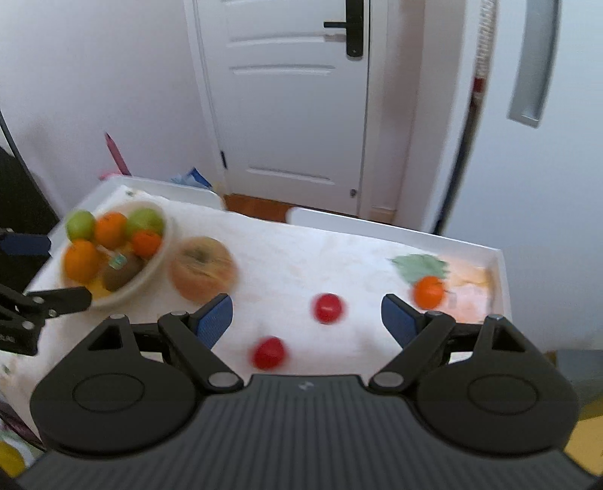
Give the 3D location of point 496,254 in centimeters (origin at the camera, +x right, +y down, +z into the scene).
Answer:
(23.0, 2.7, 28.0)

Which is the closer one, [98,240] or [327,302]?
[327,302]

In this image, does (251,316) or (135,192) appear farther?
(135,192)

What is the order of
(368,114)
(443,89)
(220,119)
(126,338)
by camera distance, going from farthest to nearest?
(220,119)
(368,114)
(443,89)
(126,338)

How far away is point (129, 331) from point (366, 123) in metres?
1.185

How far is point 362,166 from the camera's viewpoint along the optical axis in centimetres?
126.7

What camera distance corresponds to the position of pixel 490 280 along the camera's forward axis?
0.281 metres

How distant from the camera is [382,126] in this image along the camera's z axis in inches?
42.82

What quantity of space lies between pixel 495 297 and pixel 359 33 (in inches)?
38.71

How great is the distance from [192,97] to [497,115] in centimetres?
132.6

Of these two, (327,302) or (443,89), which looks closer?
(327,302)

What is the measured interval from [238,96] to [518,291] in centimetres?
129.8

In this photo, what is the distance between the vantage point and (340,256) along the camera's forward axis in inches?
13.26

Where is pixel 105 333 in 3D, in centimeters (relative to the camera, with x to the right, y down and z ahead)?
(-6.3, 3.2, 6.9)

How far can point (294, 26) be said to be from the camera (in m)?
0.892

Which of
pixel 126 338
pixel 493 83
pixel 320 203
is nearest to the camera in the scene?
pixel 126 338

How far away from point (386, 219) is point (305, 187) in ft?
1.493

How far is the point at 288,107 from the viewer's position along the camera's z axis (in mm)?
1165

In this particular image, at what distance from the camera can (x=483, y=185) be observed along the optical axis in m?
0.313

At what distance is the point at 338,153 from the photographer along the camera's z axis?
49.39 inches

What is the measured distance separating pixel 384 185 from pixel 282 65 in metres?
0.721

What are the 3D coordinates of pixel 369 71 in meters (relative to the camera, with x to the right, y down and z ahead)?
(0.250, -0.615, 0.936)

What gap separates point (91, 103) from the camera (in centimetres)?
68.6
